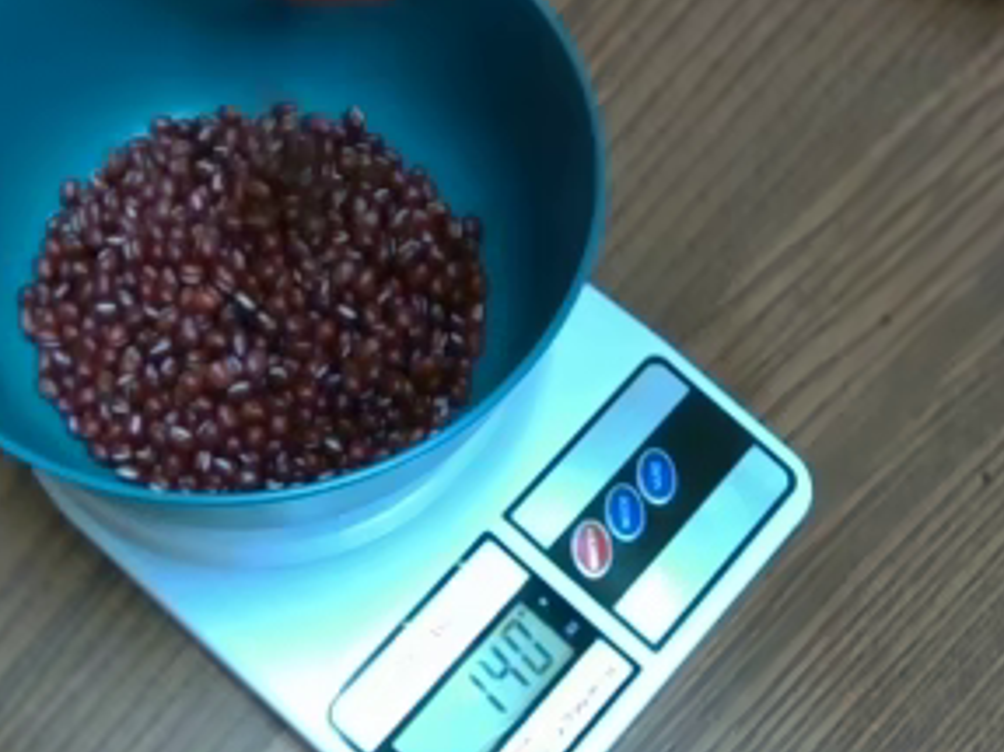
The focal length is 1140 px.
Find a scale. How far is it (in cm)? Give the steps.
Location: (460, 624)
Opposite edges: (260, 690), (620, 307)
Apparent size = √((620 - 260)² + (690 - 307)²) = 526 px
True size ≈ 15.0 cm
Depth = focal length · true size / apparent size = 1140 · 15.0 / 526 = 32.5 cm
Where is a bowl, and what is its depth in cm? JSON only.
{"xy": [89, 36], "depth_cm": 29.8}
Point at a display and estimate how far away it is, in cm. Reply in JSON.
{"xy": [515, 662], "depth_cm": 30.3}
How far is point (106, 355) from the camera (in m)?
0.291
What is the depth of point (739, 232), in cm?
36.6
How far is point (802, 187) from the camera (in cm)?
37.1
